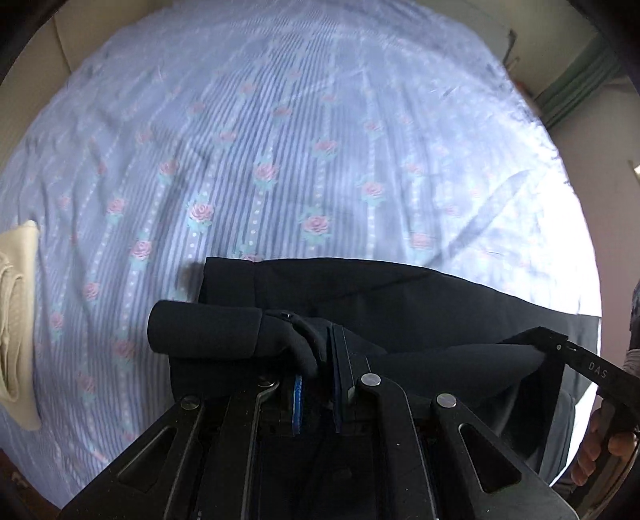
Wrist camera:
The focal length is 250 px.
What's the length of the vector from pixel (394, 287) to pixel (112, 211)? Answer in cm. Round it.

26

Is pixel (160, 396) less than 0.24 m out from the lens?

Yes.

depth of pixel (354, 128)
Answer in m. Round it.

0.23

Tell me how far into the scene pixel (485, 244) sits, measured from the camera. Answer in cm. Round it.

24

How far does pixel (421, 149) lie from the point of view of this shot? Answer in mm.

250

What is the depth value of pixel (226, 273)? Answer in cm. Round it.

16

